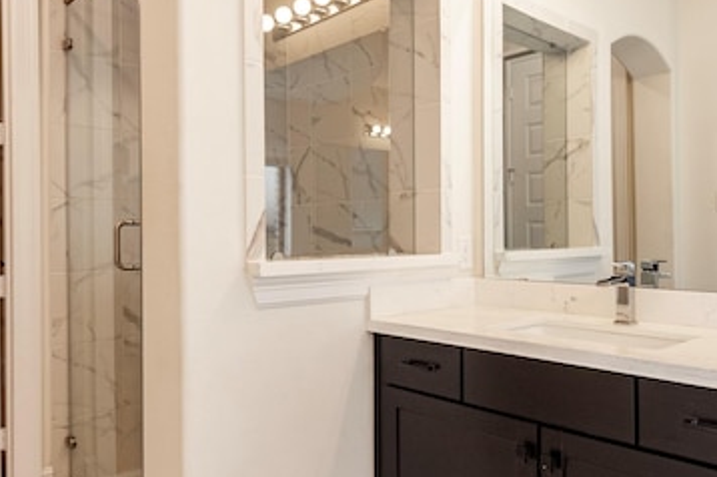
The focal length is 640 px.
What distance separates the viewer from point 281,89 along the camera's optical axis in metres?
2.59

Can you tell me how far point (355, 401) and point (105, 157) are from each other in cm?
136

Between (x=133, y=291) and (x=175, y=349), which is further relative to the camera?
(x=133, y=291)

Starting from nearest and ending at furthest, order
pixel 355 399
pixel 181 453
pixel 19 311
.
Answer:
1. pixel 181 453
2. pixel 355 399
3. pixel 19 311

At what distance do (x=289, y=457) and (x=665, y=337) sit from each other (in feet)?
3.62

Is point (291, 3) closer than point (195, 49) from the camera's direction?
No

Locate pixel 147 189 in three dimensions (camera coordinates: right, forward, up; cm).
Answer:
(-58, 169, 13)

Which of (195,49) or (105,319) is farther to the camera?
(105,319)

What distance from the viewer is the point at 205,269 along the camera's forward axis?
63.3 inches

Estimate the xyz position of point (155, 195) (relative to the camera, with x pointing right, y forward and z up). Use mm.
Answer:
(-545, 1658, 115)

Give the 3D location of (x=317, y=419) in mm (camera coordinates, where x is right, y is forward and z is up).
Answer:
(-127, 1880, -535)

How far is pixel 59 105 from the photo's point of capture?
8.17 ft

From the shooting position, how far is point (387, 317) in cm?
205

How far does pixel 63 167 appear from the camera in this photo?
2.51 meters

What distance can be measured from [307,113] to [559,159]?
1021 mm

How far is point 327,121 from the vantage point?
268 cm

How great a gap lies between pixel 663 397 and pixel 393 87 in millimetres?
1494

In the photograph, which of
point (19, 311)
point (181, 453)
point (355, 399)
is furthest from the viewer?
point (19, 311)

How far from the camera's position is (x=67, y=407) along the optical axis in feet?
8.21

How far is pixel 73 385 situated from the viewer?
8.23 feet

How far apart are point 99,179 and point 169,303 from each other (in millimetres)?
1078

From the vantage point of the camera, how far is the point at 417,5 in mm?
2386

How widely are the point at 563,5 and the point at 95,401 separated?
227 centimetres
